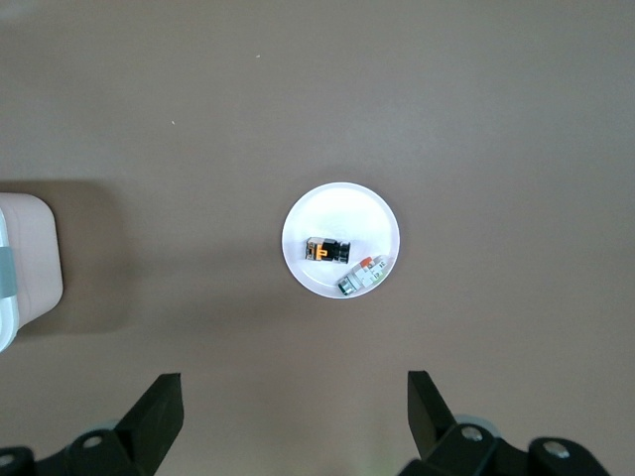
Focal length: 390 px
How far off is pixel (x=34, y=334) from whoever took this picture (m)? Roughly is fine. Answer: 0.66
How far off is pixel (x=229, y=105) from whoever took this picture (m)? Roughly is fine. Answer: 0.60
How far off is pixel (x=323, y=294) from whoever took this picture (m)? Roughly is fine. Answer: 0.62
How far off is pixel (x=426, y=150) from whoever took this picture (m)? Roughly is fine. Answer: 0.60
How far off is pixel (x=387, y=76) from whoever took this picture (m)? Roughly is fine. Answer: 0.58
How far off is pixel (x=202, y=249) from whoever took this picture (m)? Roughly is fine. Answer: 0.63
